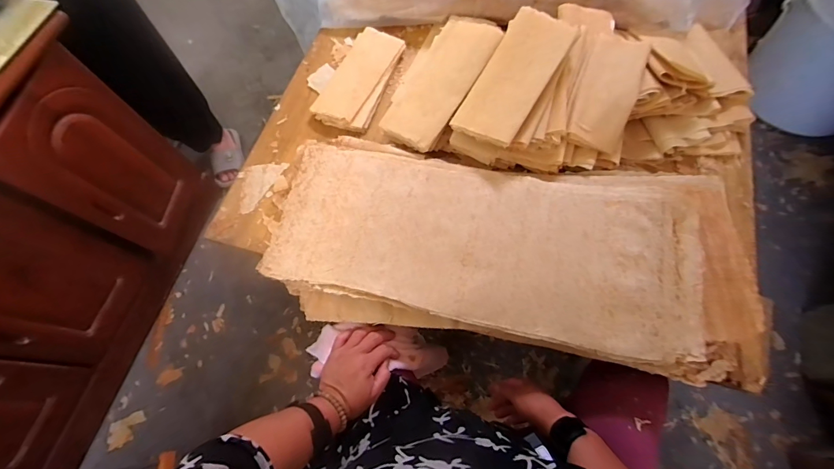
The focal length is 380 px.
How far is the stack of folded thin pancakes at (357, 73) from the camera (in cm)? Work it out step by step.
Opposite edges: (380, 31), (334, 127)
True size: about 24.4 cm
Size in the image = sqrt((380 - 334)^2 + (127 - 31)^2) = 106 px
Depth = focal length * true size / size in the image = 380 * 24.4 / 106 = 87.5 cm
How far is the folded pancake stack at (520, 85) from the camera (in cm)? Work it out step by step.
Opposite edges: (550, 16), (477, 138)
True size: about 26.2 cm
Size in the image = sqrt((550 - 477)^2 + (138 - 16)^2) = 142 px
Depth = focal length * true size / size in the image = 380 * 26.2 / 142 = 70.1 cm
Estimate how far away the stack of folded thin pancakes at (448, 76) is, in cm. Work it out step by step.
Opposite edges: (476, 18), (398, 142)
True size: about 29.0 cm
Size in the image = sqrt((476 - 398)^2 + (142 - 18)^2) = 146 px
Depth = focal length * true size / size in the image = 380 * 29.0 / 146 = 75.5 cm
